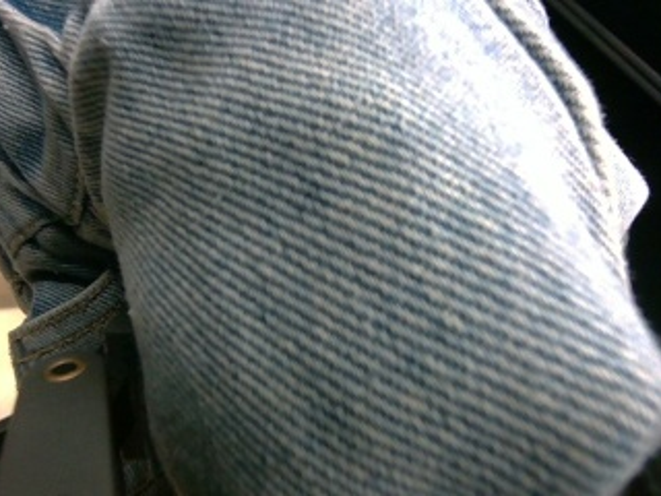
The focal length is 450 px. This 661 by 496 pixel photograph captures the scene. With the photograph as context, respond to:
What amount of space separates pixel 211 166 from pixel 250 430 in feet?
0.131

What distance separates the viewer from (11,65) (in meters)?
0.095

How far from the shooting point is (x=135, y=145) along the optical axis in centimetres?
7.3

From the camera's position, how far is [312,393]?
0.201ft

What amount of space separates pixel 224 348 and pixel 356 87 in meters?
0.042

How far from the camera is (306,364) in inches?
2.43

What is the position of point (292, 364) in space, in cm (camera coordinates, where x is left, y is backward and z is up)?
(0.5, -6.2, -1.6)

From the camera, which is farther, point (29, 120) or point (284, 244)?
point (29, 120)

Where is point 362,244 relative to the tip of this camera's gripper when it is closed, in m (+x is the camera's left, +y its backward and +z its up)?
(-0.003, 0.052, 0.008)

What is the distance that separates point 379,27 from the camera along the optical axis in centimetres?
6.5

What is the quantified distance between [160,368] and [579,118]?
0.079m

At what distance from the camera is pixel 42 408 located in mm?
69

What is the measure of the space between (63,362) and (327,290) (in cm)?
5.5

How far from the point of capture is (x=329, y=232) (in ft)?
0.206

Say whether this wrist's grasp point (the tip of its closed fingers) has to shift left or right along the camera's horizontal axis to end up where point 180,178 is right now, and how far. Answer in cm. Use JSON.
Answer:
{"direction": "left", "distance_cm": 2.6}

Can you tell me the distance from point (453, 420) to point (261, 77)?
54mm

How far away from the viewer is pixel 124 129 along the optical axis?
74mm

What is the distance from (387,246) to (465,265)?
10 millimetres

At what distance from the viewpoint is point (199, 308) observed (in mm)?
68

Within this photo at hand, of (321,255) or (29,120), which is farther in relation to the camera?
(29,120)

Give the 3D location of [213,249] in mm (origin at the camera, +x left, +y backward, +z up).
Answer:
(18, -68, 0)

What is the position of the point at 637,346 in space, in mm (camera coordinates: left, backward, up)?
(-38, -58, -12)

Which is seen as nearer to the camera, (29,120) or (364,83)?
(364,83)

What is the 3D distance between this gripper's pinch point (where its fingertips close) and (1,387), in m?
0.239

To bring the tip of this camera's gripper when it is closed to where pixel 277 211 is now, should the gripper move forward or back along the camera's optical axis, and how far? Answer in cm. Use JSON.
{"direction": "back", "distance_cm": 4.9}
